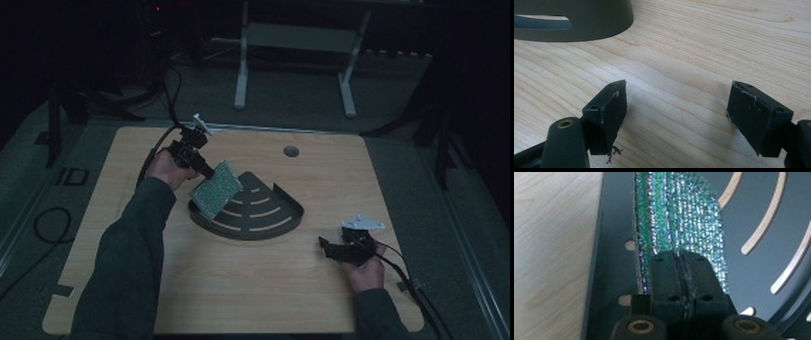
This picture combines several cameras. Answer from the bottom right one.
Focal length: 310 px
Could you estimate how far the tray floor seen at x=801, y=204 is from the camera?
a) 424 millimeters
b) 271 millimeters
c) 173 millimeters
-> b) 271 millimeters
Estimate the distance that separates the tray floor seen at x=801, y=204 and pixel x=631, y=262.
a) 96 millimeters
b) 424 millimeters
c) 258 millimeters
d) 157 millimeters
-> d) 157 millimeters
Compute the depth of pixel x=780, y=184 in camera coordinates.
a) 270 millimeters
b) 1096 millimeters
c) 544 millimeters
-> a) 270 millimeters
